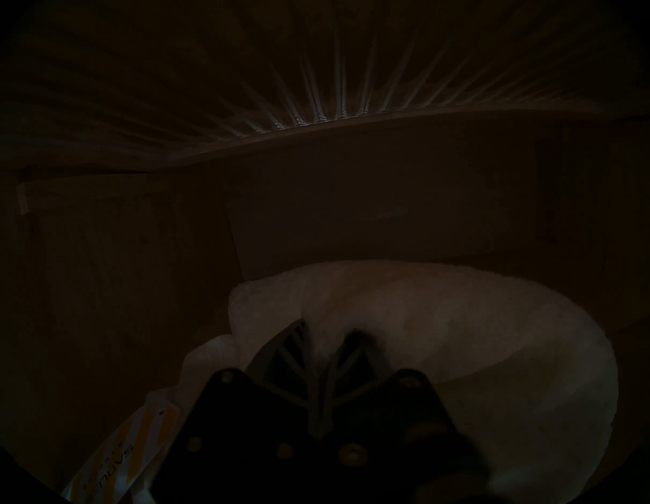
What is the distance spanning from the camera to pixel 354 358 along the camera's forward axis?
92mm

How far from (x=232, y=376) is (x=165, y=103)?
10.8 centimetres

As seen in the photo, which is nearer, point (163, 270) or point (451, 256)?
point (163, 270)

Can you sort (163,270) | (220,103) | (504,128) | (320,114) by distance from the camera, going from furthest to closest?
(504,128) → (163,270) → (320,114) → (220,103)

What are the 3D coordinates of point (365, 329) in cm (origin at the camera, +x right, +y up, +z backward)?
(1.7, -3.3, -10.9)

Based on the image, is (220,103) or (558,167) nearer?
(220,103)

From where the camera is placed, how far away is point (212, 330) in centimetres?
22.0

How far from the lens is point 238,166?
284 millimetres

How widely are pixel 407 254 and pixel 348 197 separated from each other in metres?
0.093

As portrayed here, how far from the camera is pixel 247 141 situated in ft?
0.518

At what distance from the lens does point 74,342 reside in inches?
4.37

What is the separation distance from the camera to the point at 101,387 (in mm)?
121

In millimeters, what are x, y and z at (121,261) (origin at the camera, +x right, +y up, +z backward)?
(-129, -6, -152)

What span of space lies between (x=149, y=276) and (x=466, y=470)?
205 mm

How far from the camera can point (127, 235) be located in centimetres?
15.9

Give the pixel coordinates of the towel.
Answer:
(451, 340)

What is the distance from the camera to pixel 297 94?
0.112 metres

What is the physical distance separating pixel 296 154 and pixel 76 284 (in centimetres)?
22.3
